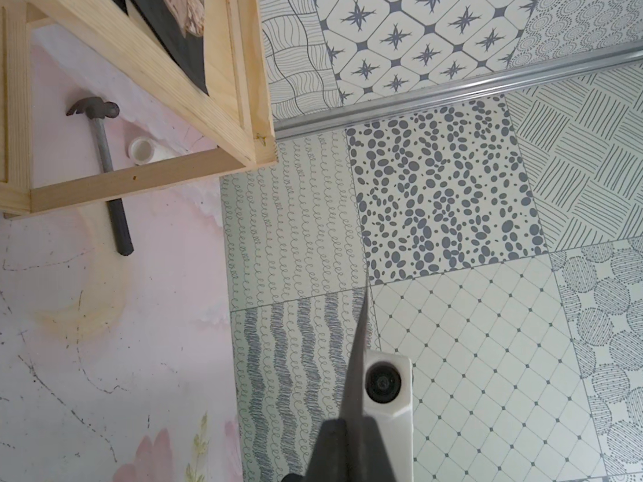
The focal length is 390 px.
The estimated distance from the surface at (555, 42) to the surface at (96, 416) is 87.1 cm.
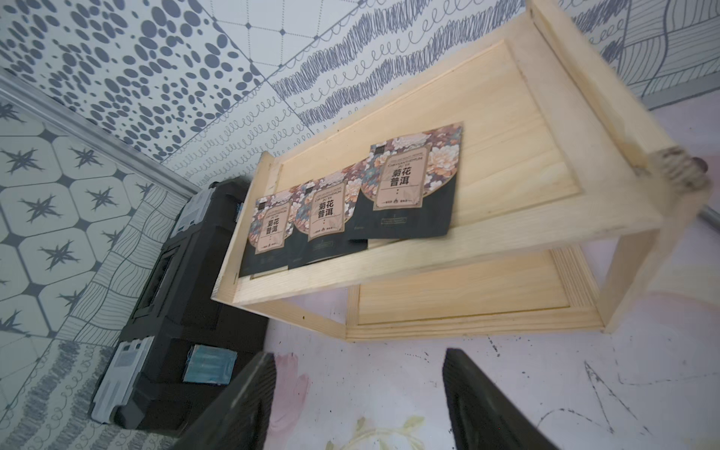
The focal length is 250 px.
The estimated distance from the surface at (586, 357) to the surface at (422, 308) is 16.2 cm.
